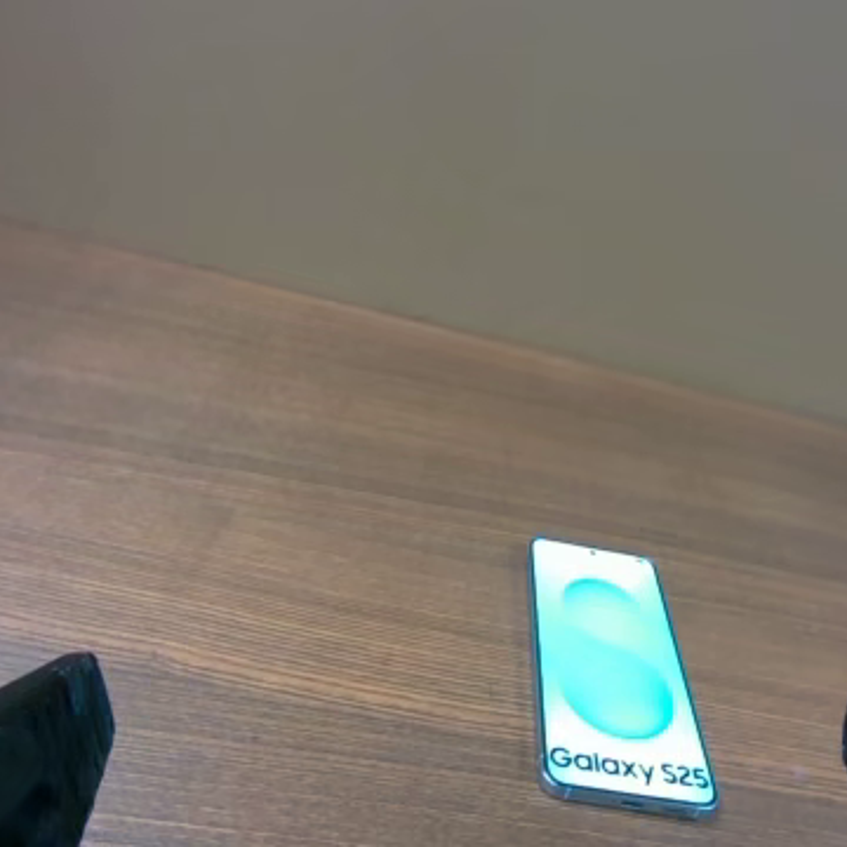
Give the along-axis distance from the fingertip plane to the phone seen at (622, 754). 14.2 cm
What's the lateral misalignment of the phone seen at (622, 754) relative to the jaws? right 5.2 cm
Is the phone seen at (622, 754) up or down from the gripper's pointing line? down
